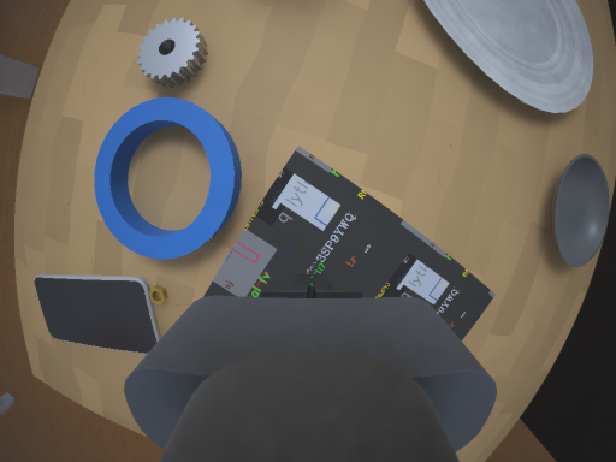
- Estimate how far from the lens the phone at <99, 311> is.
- I'd say 19.6 cm.
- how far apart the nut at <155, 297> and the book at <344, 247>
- About 15.0 cm, straight-line.
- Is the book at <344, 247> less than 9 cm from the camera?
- no
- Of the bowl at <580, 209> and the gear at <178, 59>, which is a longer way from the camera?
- The bowl is the more distant one.
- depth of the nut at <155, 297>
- 20.1 cm from the camera.
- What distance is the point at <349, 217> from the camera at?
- Maybe 17.9 cm.
